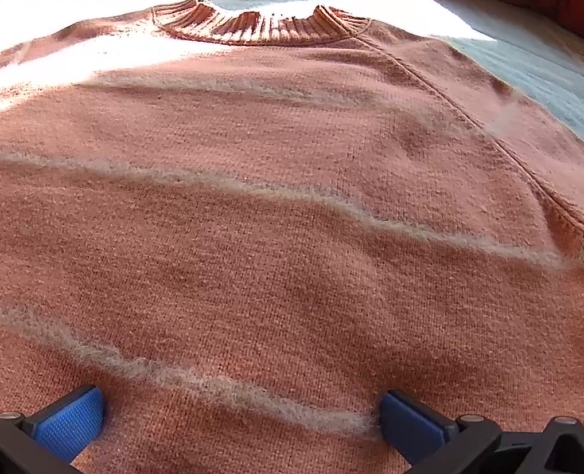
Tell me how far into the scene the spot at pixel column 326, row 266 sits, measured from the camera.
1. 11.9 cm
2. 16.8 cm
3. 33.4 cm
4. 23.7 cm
2.
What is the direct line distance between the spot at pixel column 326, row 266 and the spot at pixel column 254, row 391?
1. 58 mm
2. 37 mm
1.
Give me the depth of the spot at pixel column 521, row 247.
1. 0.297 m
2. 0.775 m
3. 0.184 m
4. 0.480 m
3.
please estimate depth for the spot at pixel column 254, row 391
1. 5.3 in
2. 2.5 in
1.
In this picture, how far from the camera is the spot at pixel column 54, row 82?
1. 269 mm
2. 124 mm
1.
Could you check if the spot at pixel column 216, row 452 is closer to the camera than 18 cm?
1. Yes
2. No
1.
